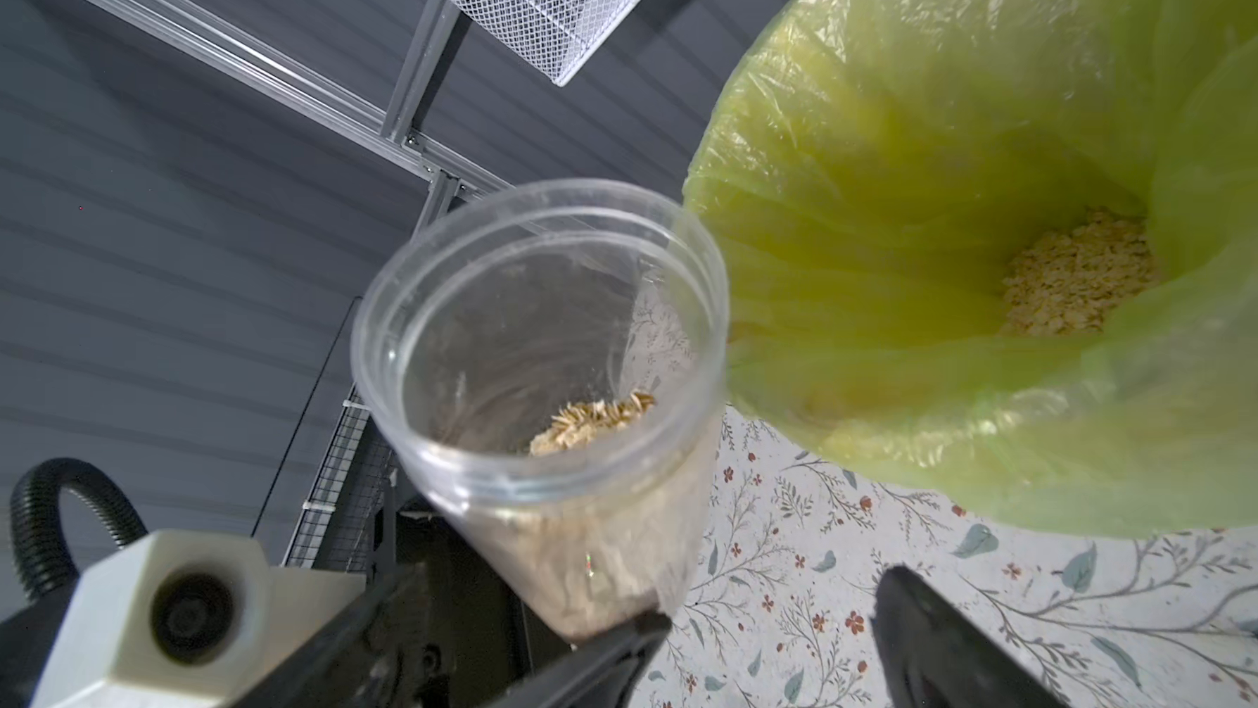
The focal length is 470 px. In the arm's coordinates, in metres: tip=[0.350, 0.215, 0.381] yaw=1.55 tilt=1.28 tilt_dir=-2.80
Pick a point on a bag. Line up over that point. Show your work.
Bag: pixel (1006, 69)
Going straight down, the gripper lands at: (1126, 675)
Offset right in the picture: about 0.106 m (measured parallel to the ground, though from here the point appears left of the landing spot)
Offset up in the picture: about 0.238 m
Picture right, in the arm's axes = (cos(yaw), sin(yaw)) = (cos(1.55), sin(1.55)) = (0.021, 1.000)
Picture up, in the arm's axes = (-sin(yaw), cos(yaw)) = (-1.000, 0.021)
Move = offset right * picture right + offset up * picture up = 0.106 * (0.021, 1.000) + 0.238 * (-1.000, 0.021) = (-0.236, 0.111) m
Goal = tip + move = (0.350, 0.215) + (-0.236, 0.111) = (0.114, 0.326) m
Length of the move = sqrt((-0.236)^2 + 0.111^2) = 0.261 m
Lined up to begin with (within 0.02 m)? 0.261 >= 0.02, so no
